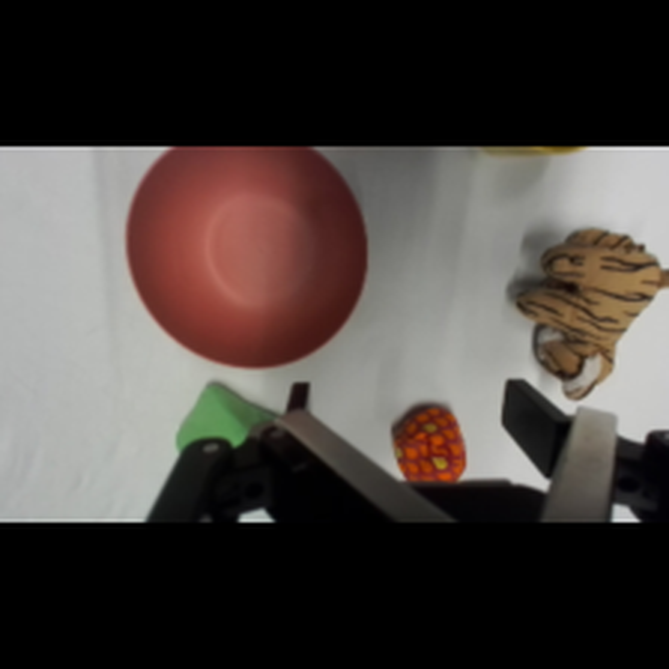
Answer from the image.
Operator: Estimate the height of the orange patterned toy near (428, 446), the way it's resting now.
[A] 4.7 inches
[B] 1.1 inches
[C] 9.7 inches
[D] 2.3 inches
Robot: D
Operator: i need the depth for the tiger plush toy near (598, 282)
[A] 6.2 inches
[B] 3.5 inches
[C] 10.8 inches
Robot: C
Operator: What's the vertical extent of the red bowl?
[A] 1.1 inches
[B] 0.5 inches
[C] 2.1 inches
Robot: C
